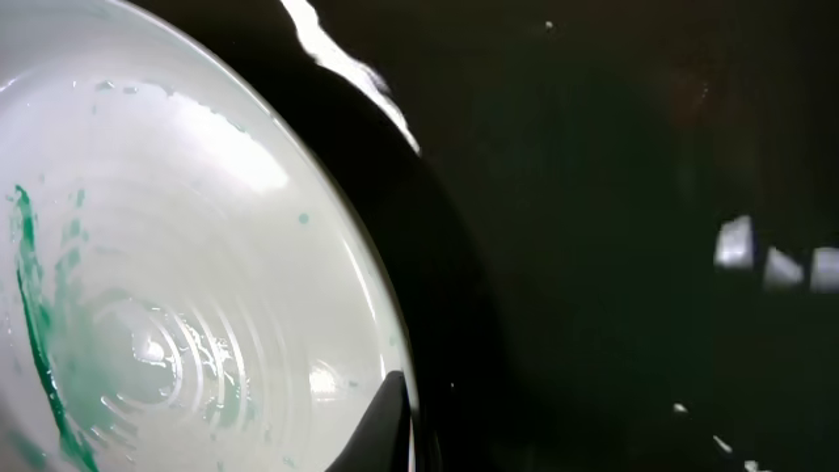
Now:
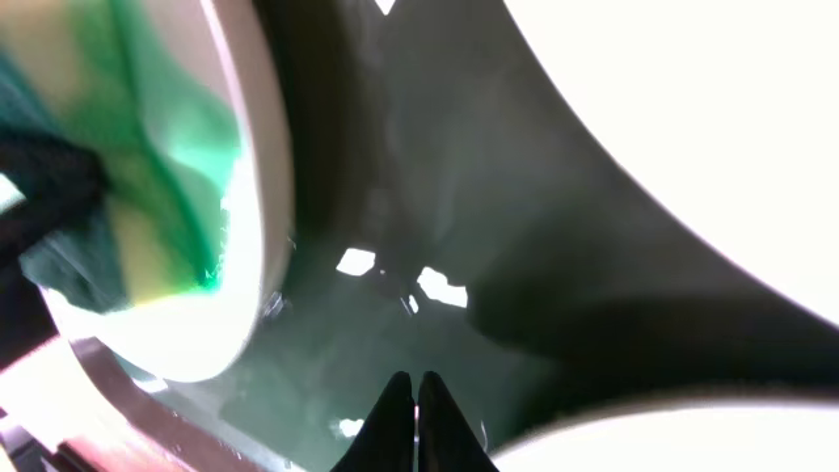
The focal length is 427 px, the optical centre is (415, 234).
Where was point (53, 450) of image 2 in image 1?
out of view
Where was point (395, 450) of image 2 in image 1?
on the gripper
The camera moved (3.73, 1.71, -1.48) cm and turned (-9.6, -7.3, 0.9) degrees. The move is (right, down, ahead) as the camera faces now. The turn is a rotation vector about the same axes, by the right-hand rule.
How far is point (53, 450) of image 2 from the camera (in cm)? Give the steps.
Same point in image 1: out of view, so can't triangulate
Estimated depth ≈ 45.3 cm
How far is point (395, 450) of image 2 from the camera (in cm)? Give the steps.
Same point in image 1: it moves with the camera, so can't triangulate
Estimated depth ≈ 6.2 cm
